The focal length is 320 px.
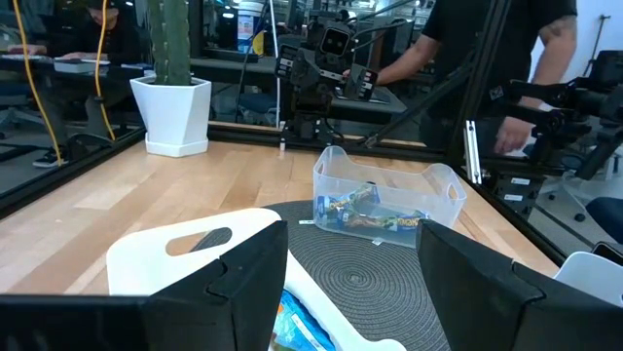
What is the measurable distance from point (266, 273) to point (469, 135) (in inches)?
28.64

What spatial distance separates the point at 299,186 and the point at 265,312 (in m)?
0.491

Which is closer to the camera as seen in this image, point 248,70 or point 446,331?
point 446,331

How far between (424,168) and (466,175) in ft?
0.301

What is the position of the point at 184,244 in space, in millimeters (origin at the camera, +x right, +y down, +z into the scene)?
(-156, 79, 378)

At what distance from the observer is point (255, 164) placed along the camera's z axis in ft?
2.113

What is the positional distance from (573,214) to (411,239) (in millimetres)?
3304

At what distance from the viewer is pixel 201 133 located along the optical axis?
665mm

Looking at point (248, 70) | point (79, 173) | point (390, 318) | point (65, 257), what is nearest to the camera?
point (390, 318)

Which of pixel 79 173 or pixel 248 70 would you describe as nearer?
pixel 79 173

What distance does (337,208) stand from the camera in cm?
41.6

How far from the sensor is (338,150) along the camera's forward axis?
20.56 inches

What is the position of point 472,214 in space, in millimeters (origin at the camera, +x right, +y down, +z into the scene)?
(271, 60, 538)

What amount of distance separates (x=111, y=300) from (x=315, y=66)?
0.523 metres

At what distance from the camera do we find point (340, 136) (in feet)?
2.609

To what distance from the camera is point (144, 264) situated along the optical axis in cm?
27.1

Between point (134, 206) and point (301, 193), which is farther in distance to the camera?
point (301, 193)

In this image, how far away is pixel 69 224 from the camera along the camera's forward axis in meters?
0.387

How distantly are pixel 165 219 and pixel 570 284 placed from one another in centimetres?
46.7

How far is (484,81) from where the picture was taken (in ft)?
2.261

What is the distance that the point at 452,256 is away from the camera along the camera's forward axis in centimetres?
8.2

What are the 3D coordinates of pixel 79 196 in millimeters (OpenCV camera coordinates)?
(-342, 26, 453)

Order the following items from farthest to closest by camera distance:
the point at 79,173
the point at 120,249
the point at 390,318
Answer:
the point at 79,173 → the point at 390,318 → the point at 120,249
